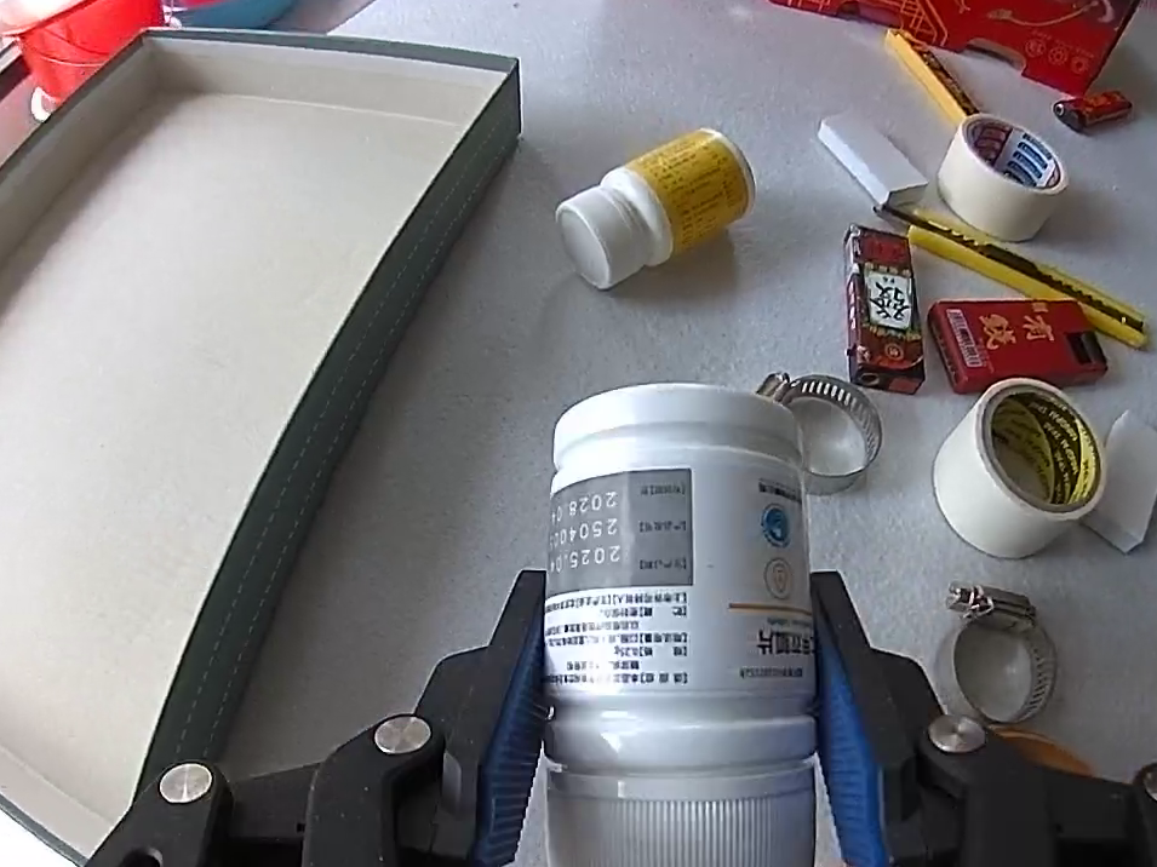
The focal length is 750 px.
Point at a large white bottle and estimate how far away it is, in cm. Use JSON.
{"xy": [679, 624], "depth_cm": 8.8}
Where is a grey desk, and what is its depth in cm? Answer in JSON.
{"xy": [479, 357], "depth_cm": 22.6}
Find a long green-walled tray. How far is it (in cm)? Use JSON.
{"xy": [171, 328], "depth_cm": 21.0}
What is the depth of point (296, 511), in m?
0.176
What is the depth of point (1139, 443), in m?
0.235
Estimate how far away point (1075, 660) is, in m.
0.197
